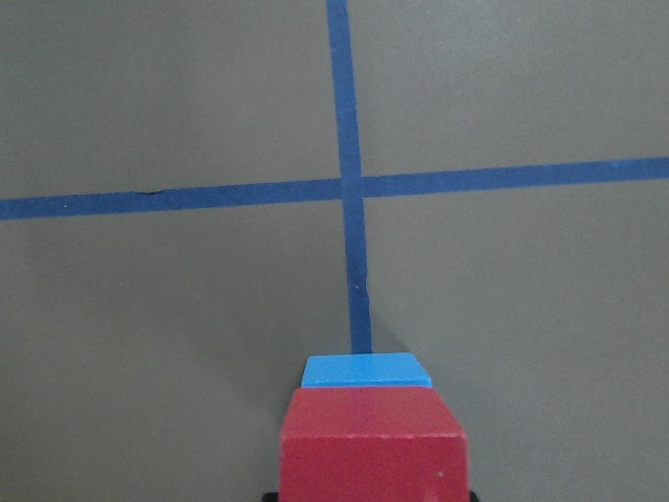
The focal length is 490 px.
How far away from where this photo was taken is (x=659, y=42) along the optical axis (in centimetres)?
22.7

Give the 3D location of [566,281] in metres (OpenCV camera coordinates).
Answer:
(0.109, 0.014, 0.229)

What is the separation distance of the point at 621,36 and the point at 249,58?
176 mm

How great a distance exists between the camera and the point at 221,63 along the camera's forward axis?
0.231 metres

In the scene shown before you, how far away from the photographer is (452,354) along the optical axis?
0.231 metres

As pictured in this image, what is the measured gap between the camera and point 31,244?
9.20 inches

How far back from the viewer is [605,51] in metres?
0.227

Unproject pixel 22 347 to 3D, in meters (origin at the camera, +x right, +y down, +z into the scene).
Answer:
(-0.151, 0.046, 0.234)

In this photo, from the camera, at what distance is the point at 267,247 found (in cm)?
23.2

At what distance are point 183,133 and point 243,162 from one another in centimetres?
3.2

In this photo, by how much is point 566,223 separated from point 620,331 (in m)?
0.057

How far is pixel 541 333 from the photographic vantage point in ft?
0.753

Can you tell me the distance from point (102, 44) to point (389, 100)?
0.458 ft

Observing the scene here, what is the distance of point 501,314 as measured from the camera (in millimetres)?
230

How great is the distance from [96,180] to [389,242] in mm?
143

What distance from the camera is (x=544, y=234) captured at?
0.751 ft

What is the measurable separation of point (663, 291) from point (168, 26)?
0.266 metres

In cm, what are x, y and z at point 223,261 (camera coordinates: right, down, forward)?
(-5.3, 0.4, 23.2)
